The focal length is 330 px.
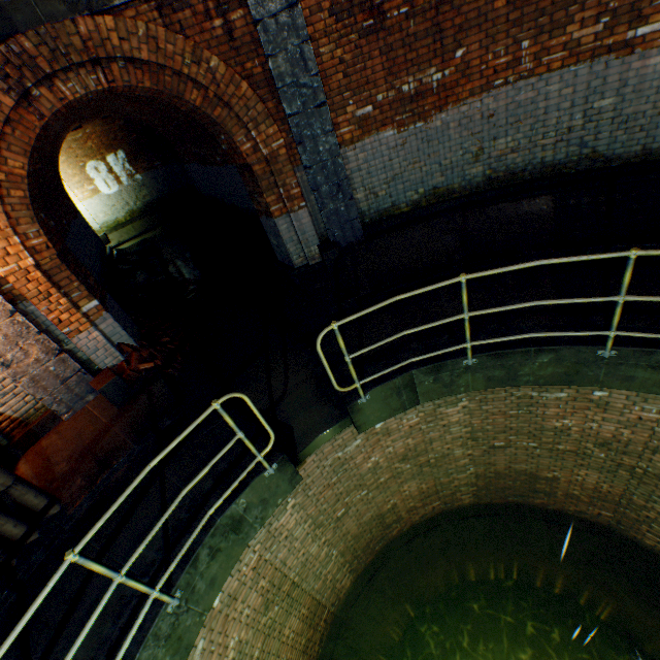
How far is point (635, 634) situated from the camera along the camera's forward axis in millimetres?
8344

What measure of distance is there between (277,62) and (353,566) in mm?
9135

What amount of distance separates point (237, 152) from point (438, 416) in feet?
18.4

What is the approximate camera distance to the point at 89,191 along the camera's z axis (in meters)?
16.4

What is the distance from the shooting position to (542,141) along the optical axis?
5402 mm

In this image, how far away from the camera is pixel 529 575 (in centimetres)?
976

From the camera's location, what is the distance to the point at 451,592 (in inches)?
415

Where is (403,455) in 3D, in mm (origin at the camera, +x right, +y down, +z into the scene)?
(1318, 2240, 5898)

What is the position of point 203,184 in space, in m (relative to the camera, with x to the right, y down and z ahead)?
(-5.14, -5.94, 13.43)

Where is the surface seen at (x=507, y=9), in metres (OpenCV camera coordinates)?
(2.45, -4.41, 4.54)

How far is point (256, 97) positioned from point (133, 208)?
1602cm

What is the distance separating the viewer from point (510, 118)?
17.4 feet

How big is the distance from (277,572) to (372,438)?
247 cm

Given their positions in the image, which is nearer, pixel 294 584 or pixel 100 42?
pixel 100 42

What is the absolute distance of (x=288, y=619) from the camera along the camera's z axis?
5.38 metres

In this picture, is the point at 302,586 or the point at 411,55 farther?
the point at 302,586

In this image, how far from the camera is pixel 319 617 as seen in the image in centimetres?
621

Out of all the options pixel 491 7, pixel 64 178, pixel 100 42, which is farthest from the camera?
pixel 64 178

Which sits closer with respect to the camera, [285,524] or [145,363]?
[285,524]

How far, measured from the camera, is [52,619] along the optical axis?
331 cm

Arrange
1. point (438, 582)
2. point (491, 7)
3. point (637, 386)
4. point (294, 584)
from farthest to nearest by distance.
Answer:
point (438, 582)
point (294, 584)
point (491, 7)
point (637, 386)

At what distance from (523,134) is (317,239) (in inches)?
152

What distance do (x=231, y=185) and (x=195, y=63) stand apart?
550 cm
